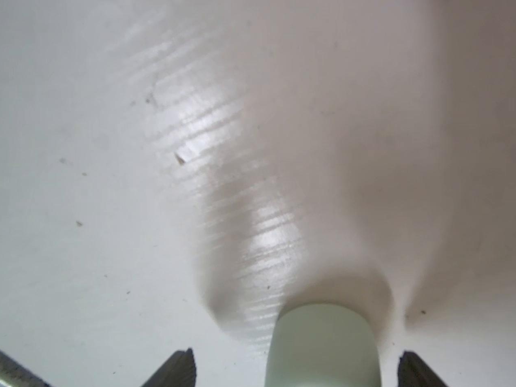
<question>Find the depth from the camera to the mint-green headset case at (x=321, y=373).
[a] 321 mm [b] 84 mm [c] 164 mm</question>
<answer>[b]</answer>
